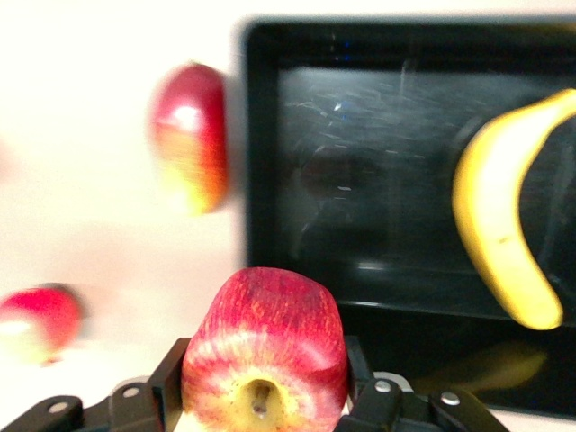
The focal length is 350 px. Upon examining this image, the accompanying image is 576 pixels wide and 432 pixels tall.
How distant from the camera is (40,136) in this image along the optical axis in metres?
0.33

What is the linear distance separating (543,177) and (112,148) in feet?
1.21

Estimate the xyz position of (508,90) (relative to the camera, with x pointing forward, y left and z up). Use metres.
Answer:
(0.257, -0.162, 0.096)

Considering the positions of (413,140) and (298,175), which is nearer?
(413,140)

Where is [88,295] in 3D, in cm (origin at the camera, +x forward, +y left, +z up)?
(38.6, 22.6, -8.5)

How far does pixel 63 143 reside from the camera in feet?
1.07

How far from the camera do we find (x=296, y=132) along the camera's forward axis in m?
0.29

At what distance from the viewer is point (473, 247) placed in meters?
0.28

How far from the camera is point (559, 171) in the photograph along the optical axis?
270 millimetres

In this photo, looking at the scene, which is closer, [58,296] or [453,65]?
[453,65]

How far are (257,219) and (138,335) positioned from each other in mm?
248

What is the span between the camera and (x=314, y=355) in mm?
122

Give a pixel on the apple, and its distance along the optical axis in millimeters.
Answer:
(263, 354), 121 millimeters

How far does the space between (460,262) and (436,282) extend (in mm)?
28

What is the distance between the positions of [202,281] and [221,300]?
225 millimetres

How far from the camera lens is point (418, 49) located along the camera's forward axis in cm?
23.7

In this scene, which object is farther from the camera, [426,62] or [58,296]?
[58,296]

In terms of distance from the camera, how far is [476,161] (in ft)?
0.82
